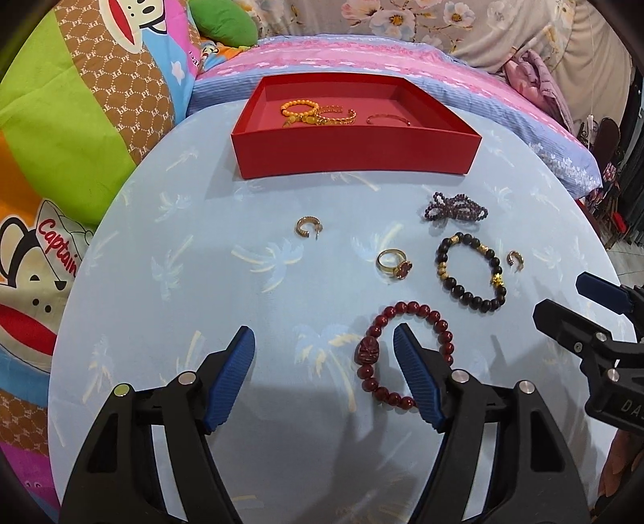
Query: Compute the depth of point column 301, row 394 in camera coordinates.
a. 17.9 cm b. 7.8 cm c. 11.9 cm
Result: c
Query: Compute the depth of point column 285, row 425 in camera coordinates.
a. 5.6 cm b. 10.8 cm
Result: b
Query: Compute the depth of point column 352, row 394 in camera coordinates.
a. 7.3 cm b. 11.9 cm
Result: b
